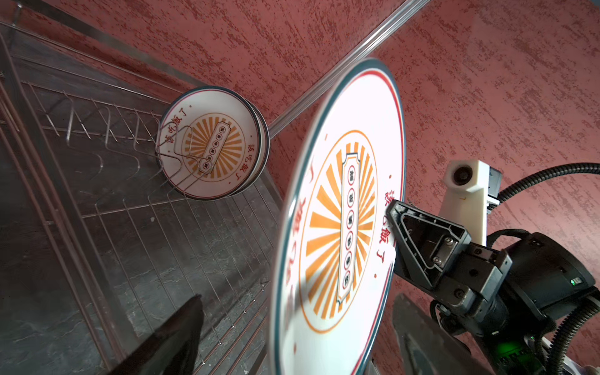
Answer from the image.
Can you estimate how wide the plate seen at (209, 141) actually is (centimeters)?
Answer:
I'd put it at 17.3 centimeters.
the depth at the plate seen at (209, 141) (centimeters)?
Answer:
It's roughly 36.0 centimeters from the lens.
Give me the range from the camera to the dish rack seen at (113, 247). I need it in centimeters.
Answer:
25.0 centimeters from the camera.
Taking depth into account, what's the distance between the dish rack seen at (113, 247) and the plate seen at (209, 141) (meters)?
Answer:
Approximately 0.191 meters.
